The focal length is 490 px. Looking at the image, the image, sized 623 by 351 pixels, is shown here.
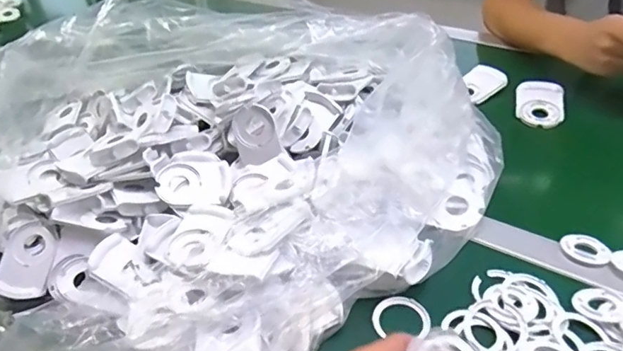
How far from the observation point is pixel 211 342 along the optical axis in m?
0.389

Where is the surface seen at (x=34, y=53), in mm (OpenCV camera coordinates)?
(-418, -184, 713)

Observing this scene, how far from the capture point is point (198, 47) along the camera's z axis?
73.0 centimetres

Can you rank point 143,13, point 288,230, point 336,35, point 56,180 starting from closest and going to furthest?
point 288,230 < point 56,180 < point 336,35 < point 143,13

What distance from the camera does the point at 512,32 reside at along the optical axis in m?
0.810

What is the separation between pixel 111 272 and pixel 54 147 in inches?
10.02

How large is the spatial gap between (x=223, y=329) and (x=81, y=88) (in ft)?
1.833

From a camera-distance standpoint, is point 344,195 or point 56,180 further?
point 56,180

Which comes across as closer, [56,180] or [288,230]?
[288,230]

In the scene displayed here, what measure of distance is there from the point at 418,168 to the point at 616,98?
491 millimetres

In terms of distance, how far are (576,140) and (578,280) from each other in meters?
0.440

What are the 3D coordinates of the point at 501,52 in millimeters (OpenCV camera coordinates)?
(337, -220, 928)

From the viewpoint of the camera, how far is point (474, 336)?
44.7 centimetres

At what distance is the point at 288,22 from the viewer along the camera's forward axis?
72.2 centimetres

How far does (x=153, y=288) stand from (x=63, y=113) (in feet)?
1.312

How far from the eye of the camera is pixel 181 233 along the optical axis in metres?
0.503

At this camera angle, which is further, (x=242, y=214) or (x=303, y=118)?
(x=303, y=118)

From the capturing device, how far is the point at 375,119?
1.797ft

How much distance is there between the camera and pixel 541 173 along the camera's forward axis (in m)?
0.871

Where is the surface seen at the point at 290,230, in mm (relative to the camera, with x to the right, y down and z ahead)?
(-22, 54, 484)

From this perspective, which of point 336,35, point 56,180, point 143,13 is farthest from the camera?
point 143,13

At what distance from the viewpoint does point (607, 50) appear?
2.146 ft

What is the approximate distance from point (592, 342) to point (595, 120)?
0.516m
